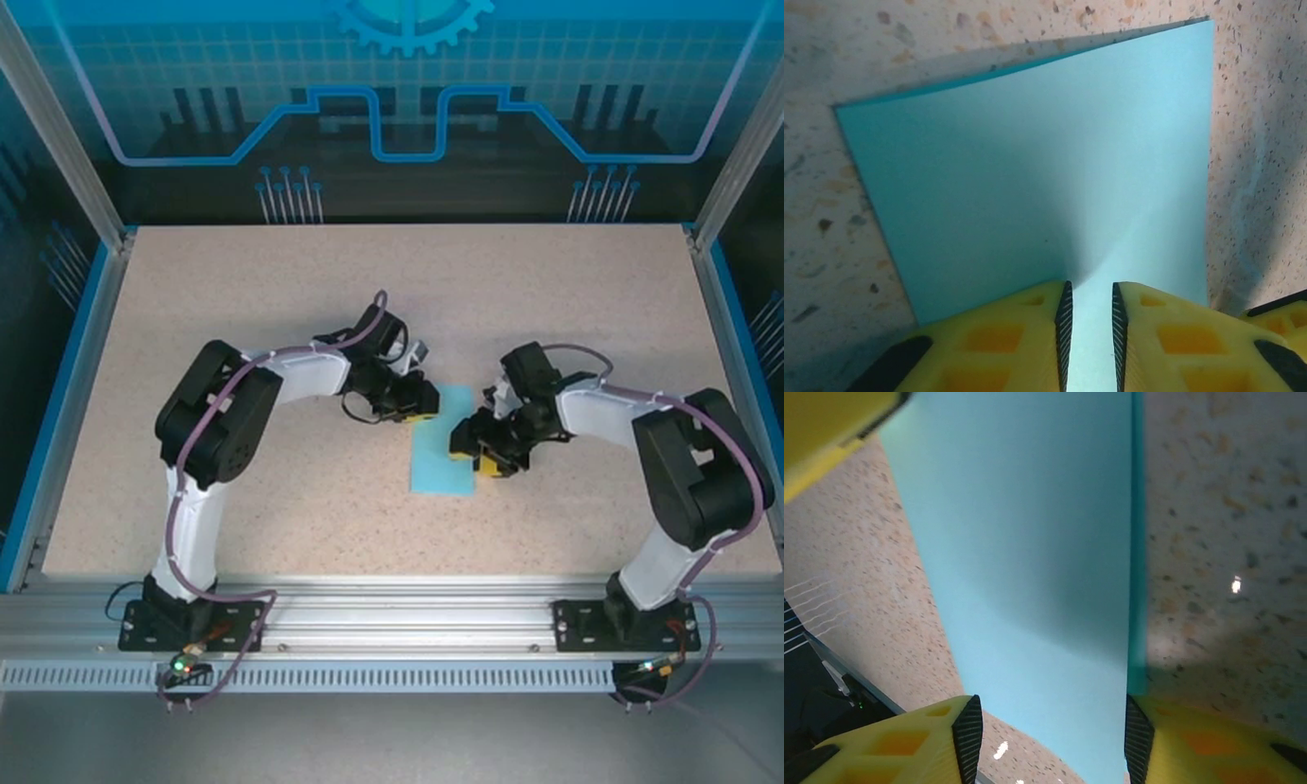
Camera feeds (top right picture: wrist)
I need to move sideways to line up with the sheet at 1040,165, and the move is 0.011 m to the left.
